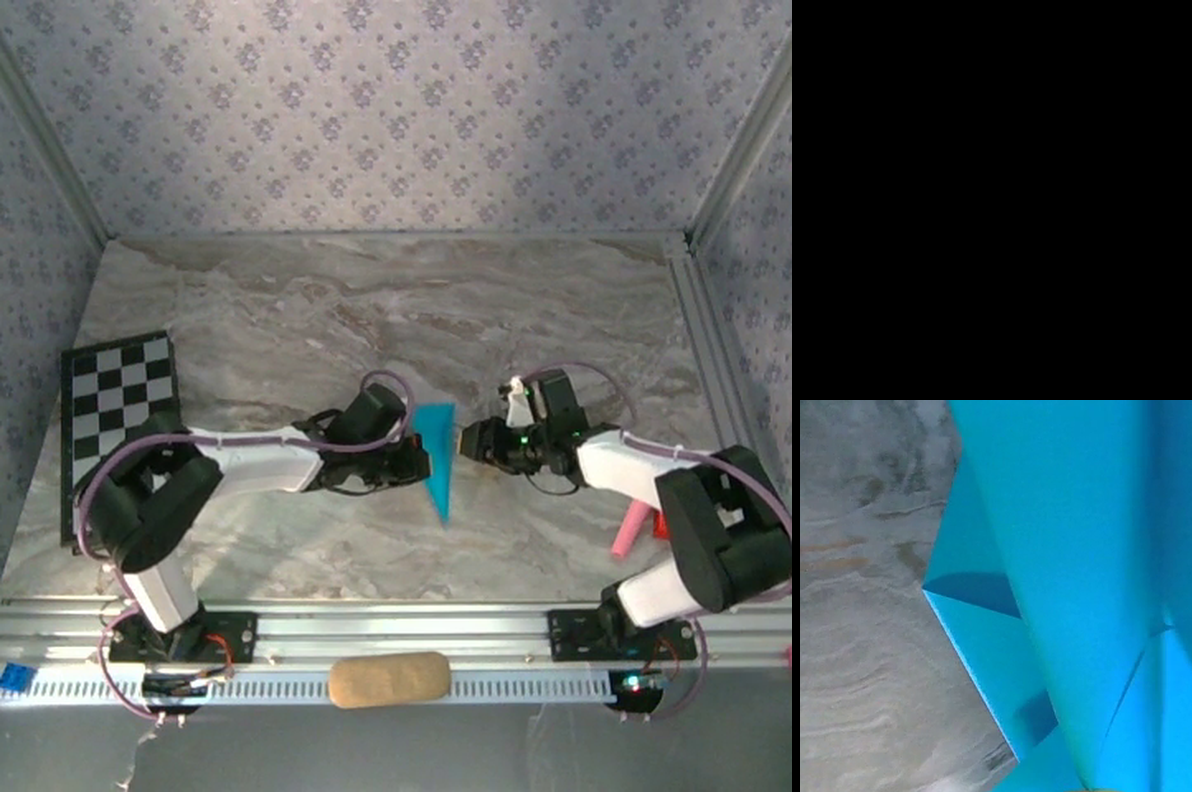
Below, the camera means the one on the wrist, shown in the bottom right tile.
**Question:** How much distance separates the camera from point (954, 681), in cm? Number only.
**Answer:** 10.4

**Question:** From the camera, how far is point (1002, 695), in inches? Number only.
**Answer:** 4.2

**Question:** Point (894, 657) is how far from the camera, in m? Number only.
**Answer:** 0.097

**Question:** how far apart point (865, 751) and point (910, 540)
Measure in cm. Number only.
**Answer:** 4.0

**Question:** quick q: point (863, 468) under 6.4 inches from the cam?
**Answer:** yep

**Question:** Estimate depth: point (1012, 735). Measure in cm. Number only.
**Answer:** 10.9

